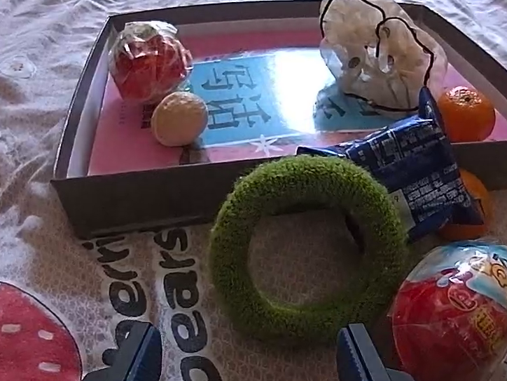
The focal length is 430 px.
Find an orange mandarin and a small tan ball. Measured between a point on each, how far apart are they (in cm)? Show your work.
Orange mandarin: pixel (468, 113), depth ≈ 23.3 cm
Small tan ball: pixel (180, 118), depth ≈ 23.5 cm
Difference across the image ≈ 17.1 cm
Depth difference = 23.5 - 23.3 = 0.2 cm
Total distance = sqrt(difference across the image^2 + depth difference^2) = sqrt(17.1^2 + 0.2^2) = 17.1 cm
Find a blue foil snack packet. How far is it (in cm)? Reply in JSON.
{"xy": [413, 168], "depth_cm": 17.4}
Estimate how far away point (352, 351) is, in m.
0.106
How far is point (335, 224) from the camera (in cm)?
21.2
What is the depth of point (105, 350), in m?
0.164
